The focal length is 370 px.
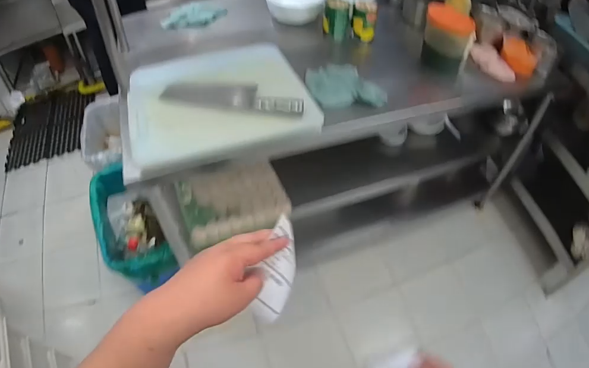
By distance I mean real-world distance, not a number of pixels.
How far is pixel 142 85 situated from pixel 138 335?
25.61 inches

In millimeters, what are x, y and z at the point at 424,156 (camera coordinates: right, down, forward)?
(501, -106, 1337)

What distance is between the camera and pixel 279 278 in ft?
1.324

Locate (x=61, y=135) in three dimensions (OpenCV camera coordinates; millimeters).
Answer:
(-1343, -296, 1800)

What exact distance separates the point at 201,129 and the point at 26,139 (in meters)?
1.785

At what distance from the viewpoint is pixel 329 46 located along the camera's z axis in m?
1.024

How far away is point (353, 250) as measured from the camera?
56.75 inches

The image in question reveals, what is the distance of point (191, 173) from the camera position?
3.439 feet

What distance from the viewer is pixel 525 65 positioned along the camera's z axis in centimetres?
97.5

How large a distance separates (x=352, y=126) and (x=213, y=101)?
304mm

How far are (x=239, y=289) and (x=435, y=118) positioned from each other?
3.676 feet

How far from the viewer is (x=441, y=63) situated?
975 millimetres

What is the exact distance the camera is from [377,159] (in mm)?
1286

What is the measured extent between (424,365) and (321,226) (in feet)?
3.201

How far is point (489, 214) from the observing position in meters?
1.573

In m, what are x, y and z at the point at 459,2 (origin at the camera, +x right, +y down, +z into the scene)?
(0.500, -0.520, 0.897)

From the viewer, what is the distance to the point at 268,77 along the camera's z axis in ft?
2.666

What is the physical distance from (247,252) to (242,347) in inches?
40.46
